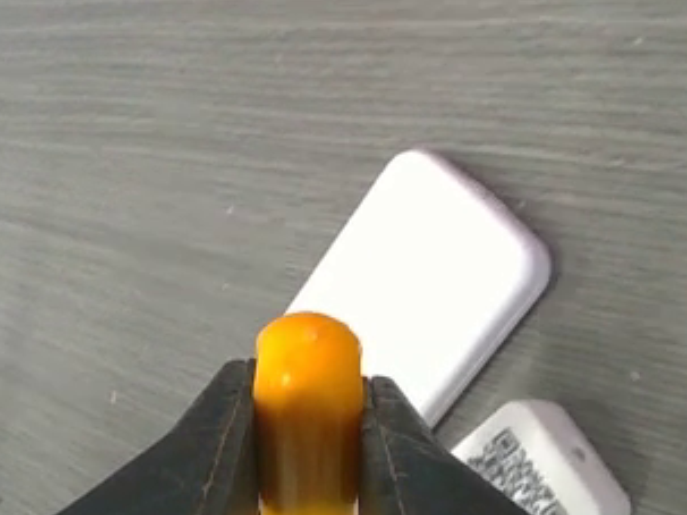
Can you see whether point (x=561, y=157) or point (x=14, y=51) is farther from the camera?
Point (x=14, y=51) is the farther one.

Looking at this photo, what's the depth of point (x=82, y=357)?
13.2in, roughly.

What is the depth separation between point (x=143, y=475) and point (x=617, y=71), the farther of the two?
5.1in more distance.

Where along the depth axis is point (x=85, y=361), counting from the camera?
It's 13.2in away.

